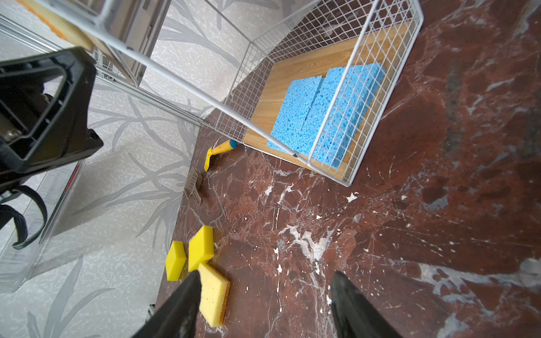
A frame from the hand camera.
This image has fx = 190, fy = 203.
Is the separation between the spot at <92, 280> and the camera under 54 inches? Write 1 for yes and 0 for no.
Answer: 1
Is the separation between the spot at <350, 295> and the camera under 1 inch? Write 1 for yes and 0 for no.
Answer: 0
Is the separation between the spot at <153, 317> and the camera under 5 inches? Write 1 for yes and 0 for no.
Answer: 1
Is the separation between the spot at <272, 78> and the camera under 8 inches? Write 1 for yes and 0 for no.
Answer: 0
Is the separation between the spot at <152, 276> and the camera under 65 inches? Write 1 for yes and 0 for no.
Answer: 1
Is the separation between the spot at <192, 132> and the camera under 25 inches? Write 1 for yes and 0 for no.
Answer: 0
